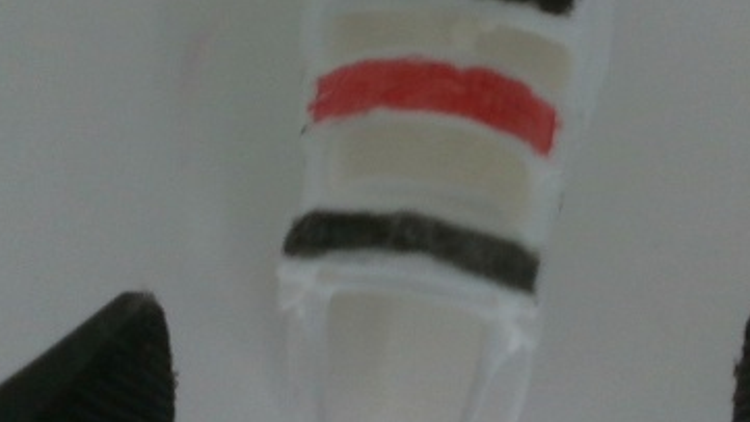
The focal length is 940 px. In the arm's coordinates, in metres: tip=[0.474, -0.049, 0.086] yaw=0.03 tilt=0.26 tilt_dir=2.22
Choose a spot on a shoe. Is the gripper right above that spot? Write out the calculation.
Shoe: at (441, 117)
Spot straight below the gripper: (467, 303)
Gap right in the picture ≈ -0.005 m
Gap up in the picture ≈ 0.026 m
Picture right, in the arm's axes = (cos(yaw), sin(yaw)) = (cos(0.03), sin(0.03)) = (1.000, 0.030)
Picture up, in the arm's axes = (-sin(yaw), cos(yaw)) = (-0.030, 1.000)
Move = gap right × picture right + gap up × picture up = -0.005 × (1.000, 0.030) + 0.026 × (-0.030, 1.000) = (-0.006, 0.026) m
New position = tip + move = (0.474, -0.049) + (-0.006, 0.026) = (0.468, -0.023) m
Length of the move = √((-0.006)² + 0.026²) = 0.027 m
Lined up (within 0.02 m)? 0.027 ≥ 0.02, so no
